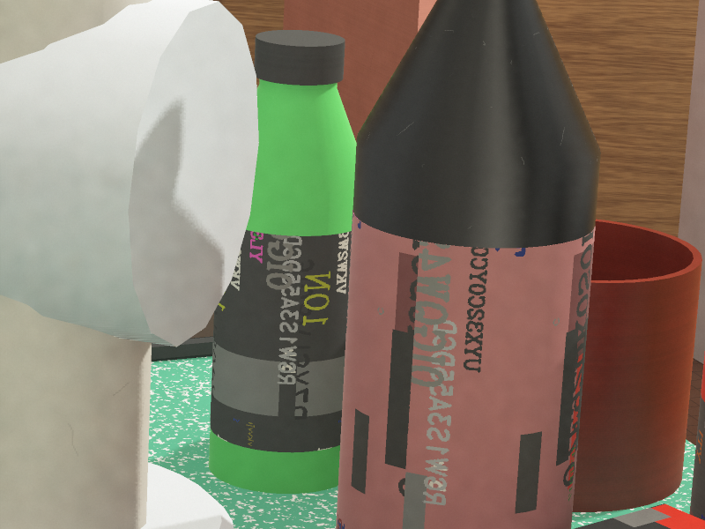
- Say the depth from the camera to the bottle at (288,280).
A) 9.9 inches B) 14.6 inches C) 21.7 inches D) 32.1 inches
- D) 32.1 inches
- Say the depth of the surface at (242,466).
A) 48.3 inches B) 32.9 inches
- B) 32.9 inches
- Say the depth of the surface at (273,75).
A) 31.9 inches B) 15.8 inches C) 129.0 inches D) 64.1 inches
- A) 31.9 inches
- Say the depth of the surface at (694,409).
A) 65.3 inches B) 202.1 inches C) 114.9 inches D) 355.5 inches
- C) 114.9 inches
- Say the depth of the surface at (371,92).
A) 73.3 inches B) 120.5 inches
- B) 120.5 inches
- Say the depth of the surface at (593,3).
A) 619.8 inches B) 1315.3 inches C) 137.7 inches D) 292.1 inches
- C) 137.7 inches
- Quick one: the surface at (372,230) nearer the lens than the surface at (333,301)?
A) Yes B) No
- A) Yes
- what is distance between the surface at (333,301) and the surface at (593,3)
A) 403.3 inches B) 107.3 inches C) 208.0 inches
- B) 107.3 inches
